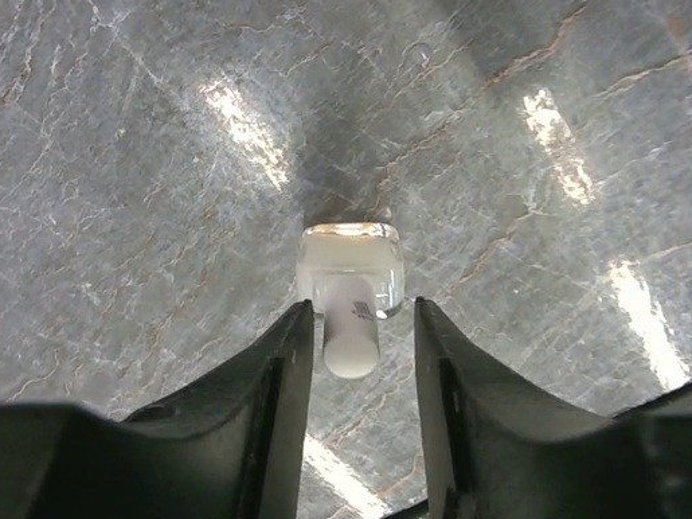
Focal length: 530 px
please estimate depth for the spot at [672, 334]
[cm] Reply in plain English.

In camera coordinates, the spot at [672, 334] has a depth of 21.7 cm.

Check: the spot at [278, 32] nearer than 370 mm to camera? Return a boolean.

true

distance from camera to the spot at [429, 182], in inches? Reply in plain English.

In camera coordinates, the spot at [429, 182] has a depth of 7.4 in.

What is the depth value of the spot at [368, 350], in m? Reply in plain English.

The distance between the lens and the spot at [368, 350] is 0.138 m.

